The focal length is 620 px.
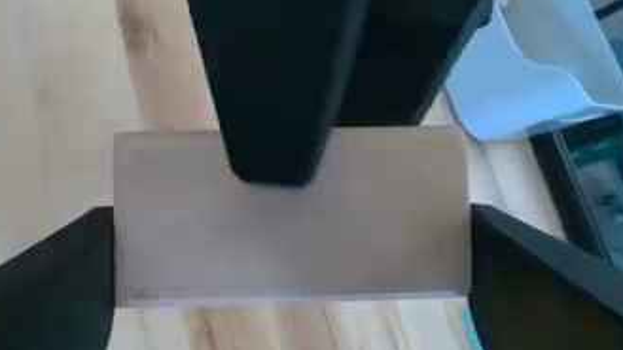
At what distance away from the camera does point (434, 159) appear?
9.8cm

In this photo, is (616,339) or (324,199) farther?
(324,199)

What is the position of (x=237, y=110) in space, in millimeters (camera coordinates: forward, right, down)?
(85, -10, -9)

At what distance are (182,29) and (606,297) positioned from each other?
203 mm

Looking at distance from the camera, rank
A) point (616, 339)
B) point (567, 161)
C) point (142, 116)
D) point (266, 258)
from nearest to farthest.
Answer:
point (616, 339), point (266, 258), point (142, 116), point (567, 161)

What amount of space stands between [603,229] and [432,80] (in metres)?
0.452

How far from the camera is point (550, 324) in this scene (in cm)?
8.4

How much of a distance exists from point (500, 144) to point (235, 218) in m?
0.419

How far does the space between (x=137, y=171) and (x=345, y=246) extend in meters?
0.033

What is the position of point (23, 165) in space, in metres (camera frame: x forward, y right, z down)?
(0.172, -0.085, -0.003)

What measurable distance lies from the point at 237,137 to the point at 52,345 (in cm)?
3.7

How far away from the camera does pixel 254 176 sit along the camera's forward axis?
92 millimetres

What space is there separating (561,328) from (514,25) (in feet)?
1.654

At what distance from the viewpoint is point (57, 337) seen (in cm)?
7.9

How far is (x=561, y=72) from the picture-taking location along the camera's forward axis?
39.8 centimetres

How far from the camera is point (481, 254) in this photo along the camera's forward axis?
10.1 cm

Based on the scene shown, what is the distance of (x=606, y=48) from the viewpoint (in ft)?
1.674

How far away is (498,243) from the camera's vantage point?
3.79 inches

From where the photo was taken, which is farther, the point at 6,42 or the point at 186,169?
the point at 6,42

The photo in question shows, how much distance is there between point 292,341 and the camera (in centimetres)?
24.0

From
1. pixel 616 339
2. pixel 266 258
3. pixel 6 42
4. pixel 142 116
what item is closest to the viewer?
pixel 616 339

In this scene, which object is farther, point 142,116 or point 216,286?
point 142,116

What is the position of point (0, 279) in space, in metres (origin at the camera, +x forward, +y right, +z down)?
(0.073, -0.039, 0.013)
